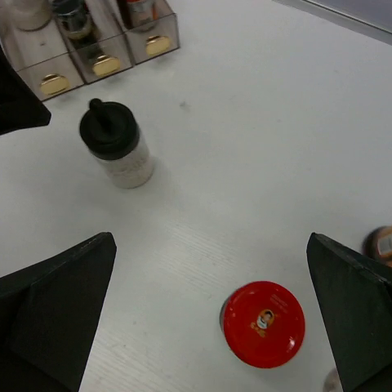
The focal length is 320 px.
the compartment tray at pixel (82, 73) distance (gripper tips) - 41.7 cm.
